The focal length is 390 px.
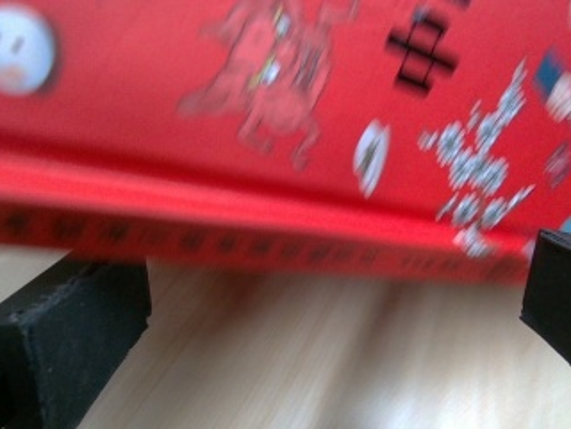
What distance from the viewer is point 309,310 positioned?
0.505 feet

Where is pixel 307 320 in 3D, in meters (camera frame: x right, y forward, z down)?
(0.009, 0.151, 0.041)

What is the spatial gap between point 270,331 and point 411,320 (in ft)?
0.188

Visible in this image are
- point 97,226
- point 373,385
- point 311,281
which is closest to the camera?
point 97,226

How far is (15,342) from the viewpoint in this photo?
52mm

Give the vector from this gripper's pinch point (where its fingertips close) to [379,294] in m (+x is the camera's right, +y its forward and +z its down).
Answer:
(0.025, 0.048, 0.026)

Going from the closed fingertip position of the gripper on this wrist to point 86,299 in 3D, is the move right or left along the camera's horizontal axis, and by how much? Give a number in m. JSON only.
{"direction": "left", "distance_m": 0.047}

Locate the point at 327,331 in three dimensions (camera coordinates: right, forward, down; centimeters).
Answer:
(1.6, 14.9, 4.5)

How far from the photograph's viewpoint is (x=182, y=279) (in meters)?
0.154

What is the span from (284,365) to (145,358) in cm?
4.8

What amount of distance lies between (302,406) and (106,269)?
0.093 meters

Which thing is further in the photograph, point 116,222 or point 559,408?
point 559,408

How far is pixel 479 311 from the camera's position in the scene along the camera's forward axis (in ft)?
0.526

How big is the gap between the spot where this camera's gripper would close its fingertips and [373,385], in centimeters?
6.2

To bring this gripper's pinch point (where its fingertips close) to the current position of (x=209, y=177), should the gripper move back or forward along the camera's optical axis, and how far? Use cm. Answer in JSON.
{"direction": "back", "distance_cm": 3.3}

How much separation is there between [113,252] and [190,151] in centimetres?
2.4

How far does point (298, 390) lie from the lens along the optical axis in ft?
0.445

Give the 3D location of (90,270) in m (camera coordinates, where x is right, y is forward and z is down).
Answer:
(-0.033, 0.067, 0.010)

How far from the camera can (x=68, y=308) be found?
60mm

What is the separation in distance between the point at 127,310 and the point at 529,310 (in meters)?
0.085

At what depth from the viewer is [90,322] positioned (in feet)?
0.215

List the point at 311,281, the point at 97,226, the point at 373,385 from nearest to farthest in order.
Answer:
the point at 97,226 → the point at 373,385 → the point at 311,281

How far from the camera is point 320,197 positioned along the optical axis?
0.286 ft

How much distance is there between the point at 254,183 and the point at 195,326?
0.270 ft

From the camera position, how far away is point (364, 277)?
0.539 ft

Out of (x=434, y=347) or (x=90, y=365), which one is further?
(x=434, y=347)

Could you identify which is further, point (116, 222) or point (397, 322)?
point (397, 322)
